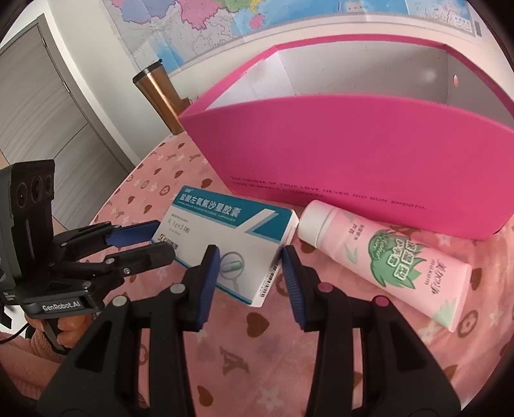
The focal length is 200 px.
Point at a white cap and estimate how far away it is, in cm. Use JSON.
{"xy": [316, 213], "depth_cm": 12.9}
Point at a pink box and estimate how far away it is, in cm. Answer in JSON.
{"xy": [384, 128], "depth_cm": 7.7}
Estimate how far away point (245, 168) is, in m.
0.17
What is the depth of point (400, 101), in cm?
6.1
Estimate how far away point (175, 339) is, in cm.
4.9
